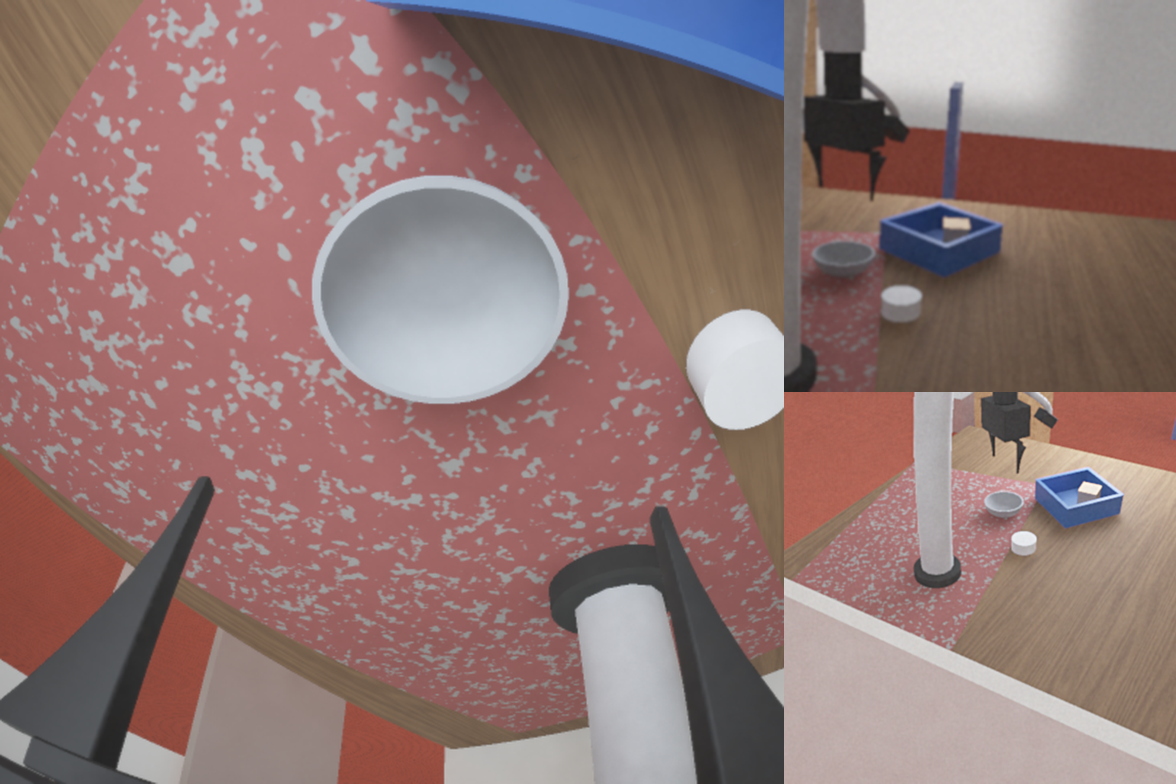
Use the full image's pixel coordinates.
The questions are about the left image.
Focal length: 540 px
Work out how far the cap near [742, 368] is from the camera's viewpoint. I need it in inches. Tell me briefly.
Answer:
Close to 7.2 inches.
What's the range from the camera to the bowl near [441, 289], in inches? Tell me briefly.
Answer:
Roughly 7.8 inches from the viewpoint.
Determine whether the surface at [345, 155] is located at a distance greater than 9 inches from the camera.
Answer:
no
